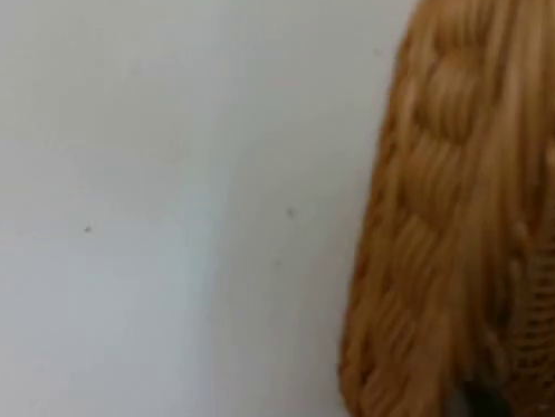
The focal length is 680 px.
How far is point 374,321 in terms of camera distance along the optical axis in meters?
0.166

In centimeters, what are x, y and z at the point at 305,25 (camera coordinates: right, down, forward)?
(0.7, -4.3, 16.4)

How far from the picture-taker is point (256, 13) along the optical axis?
157 mm

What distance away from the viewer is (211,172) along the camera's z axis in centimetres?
16.4

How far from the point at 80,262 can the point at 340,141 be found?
7.2cm

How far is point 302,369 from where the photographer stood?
20.2cm

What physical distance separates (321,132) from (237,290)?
0.153 feet

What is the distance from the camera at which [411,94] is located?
15.8 centimetres

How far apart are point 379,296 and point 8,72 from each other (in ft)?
0.309

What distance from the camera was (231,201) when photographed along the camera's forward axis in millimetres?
170

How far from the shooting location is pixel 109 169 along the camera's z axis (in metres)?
0.151

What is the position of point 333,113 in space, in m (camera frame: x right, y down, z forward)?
(0.014, -0.024, 0.177)

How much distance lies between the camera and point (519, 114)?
0.113 metres

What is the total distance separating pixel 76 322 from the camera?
16.0 centimetres

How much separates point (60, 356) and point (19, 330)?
0.040 feet

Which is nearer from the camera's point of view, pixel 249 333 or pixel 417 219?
pixel 417 219

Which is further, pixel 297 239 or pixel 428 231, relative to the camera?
pixel 297 239

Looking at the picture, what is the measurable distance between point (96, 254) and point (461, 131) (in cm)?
8.4

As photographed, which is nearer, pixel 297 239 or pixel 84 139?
pixel 84 139

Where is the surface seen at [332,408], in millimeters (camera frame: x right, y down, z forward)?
(17, 63, 214)

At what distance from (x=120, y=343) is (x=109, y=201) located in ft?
0.121
